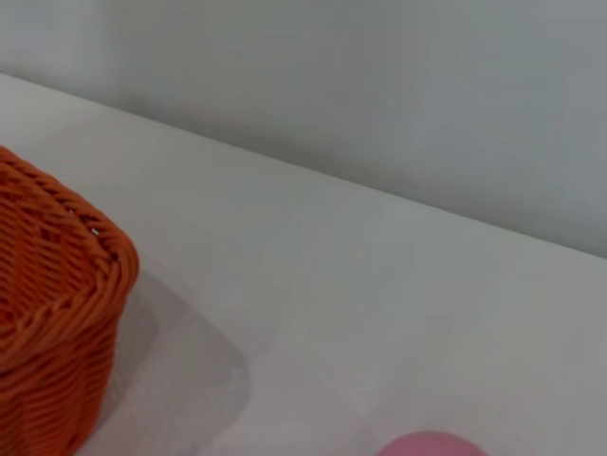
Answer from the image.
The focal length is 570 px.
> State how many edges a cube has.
A cube has 12 edges.
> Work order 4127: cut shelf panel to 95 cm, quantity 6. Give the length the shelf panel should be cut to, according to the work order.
The shelf panel should be cut to 95 cm.
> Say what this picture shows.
The picture shows part of an orange-red woven basket on a white surface, with the edge of a rounded pink object at the bottom and a pale grey backdrop behind.
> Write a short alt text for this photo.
An orange-red woven basket and part of a pink object on a white surface.
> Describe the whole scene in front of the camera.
An orange-red woven basket stands on a plain white surface at the left, casting a soft shadow beside it. The rounded top of a smooth pink object peeks in at the bottom edge. A pale grey wall or panel runs along the back.
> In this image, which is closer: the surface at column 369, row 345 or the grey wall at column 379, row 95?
the surface at column 369, row 345
